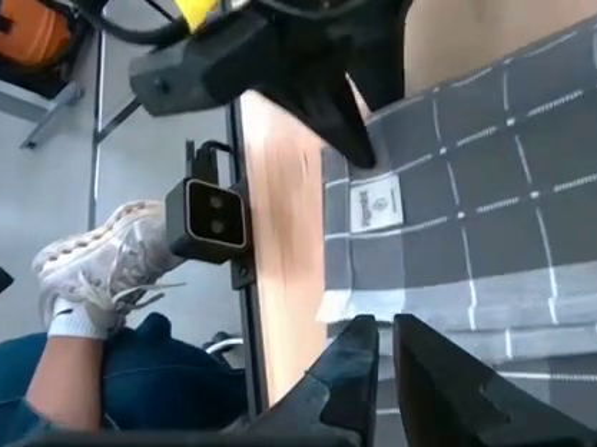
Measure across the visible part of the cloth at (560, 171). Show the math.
Actual size ≈ 13.9 cm
Edge pixels: (560, 33), (560, 354)
Size in the image = 354 - 33 = 321 px
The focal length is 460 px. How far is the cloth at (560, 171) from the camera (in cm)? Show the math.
Depth = focal length * actual size / size in the image = 460 * 13.9 / 321 = 19.9 cm
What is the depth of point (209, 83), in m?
0.157
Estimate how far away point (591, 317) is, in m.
0.174
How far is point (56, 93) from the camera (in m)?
2.678
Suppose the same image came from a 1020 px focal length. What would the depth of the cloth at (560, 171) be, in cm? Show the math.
Depth = focal length * actual size / size in the image = 1020 * 13.9 / 321 = 44.2 cm
